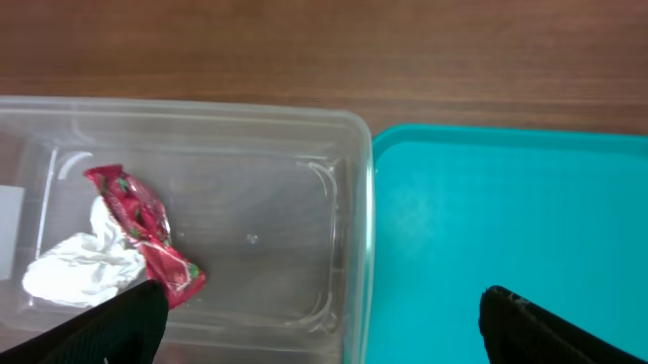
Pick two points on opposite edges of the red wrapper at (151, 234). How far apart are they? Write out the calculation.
Real span: about 12.9 cm
Endpoints: (109, 166), (189, 296)
Span in pixels = sqrt((189 - 109)^2 + (296 - 166)^2) = 153 px
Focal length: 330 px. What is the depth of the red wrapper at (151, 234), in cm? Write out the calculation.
Distance from the camera = focal length * real span / span in pixels = 330 * 12.9 / 153 = 27.8 cm
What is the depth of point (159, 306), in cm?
9.2
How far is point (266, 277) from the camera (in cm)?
30.7
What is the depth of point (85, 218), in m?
0.317
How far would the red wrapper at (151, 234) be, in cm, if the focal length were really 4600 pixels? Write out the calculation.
Distance from the camera = focal length * real span / span in pixels = 4600 * 12.9 / 153 = 387.8 cm
